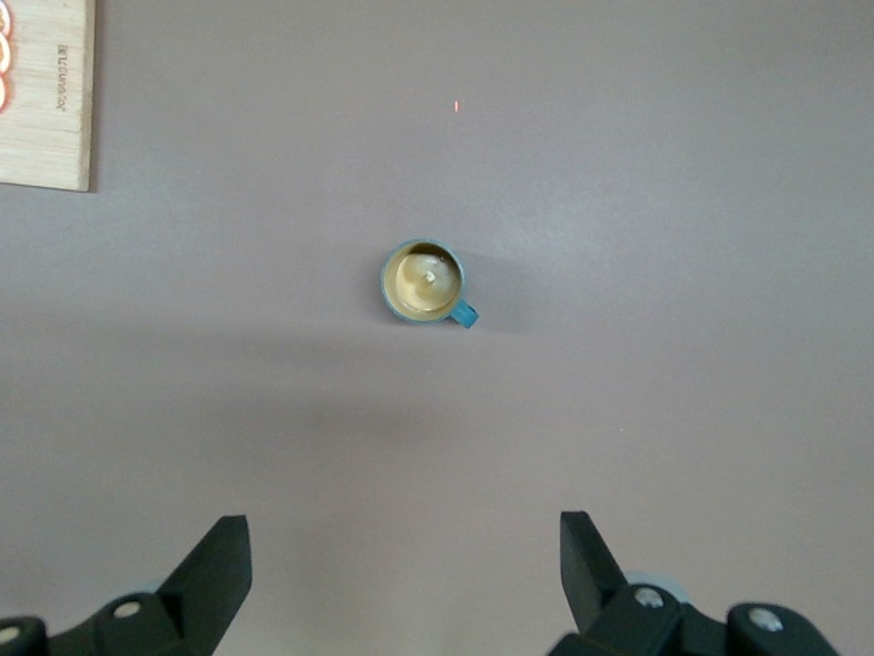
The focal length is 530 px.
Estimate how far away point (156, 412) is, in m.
0.633
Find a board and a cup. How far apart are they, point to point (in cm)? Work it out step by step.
Board: pixel (47, 78), depth ≈ 58.5 cm
Cup: pixel (424, 280), depth ≈ 59.6 cm
Gap across the image ≈ 47.7 cm
Depth gap = 59.6 − 58.5 = 1.1 cm
Total distance = √(gap across the image² + depth gap²) = √(47.7² + 1.1²) = 47.7 cm
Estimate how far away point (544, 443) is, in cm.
61.6
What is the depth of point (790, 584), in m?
0.620
